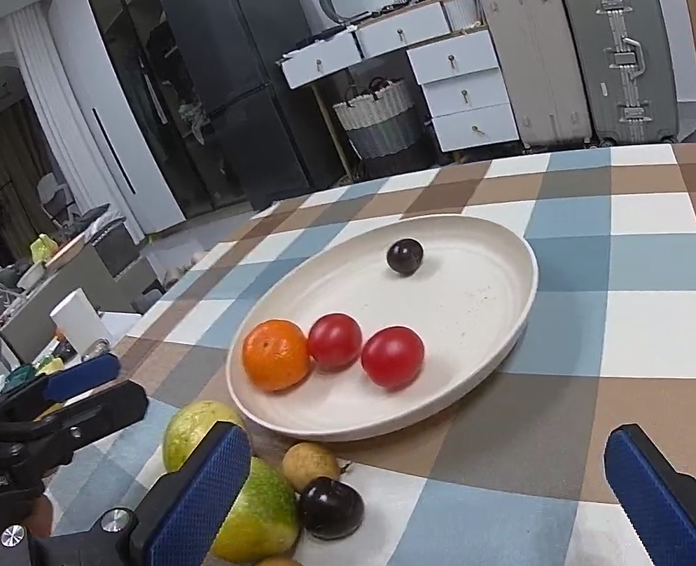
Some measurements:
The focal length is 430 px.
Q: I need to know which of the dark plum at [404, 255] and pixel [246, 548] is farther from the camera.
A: the dark plum at [404, 255]
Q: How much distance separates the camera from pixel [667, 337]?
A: approximately 16.9cm
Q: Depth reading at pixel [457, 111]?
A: approximately 174.6cm
